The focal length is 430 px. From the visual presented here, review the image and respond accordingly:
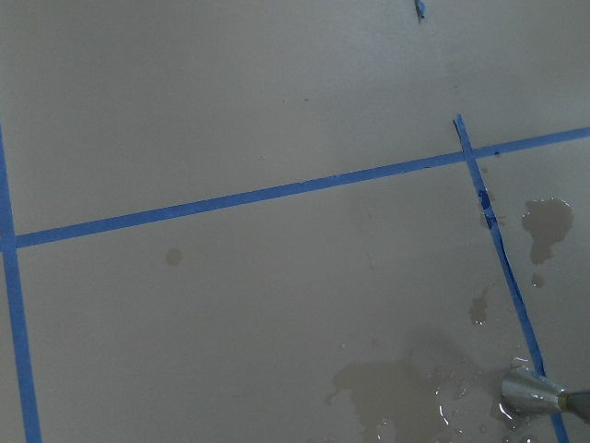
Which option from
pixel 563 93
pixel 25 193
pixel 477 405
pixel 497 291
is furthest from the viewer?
pixel 563 93

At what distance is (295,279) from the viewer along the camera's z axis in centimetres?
35.8

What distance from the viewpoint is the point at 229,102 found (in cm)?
38.2

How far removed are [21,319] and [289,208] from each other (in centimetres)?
22.2

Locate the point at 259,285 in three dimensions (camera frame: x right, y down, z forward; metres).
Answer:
(-0.030, 0.051, 0.352)

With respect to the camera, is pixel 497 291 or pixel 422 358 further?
pixel 497 291

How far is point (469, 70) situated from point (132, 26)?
1.069 ft

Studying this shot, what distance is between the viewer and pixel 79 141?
1.156 feet

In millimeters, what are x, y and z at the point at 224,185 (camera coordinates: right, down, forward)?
(-60, -32, 365)

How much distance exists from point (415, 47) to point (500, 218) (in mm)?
187

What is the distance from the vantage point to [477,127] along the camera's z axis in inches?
16.48

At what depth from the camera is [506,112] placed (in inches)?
16.86

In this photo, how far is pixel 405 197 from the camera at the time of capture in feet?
1.281

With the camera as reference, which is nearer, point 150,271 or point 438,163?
point 150,271

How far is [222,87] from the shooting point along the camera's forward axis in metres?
0.384

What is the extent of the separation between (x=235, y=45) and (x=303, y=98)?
7.9 cm

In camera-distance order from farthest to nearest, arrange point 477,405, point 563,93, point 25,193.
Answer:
1. point 563,93
2. point 477,405
3. point 25,193

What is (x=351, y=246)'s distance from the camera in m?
0.372

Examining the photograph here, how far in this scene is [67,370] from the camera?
1.037ft

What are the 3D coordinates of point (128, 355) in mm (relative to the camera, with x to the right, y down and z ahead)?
(-127, 100, 325)

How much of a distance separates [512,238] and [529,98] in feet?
0.496

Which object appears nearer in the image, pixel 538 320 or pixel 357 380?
pixel 357 380

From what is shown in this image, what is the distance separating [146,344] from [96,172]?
14.5 cm
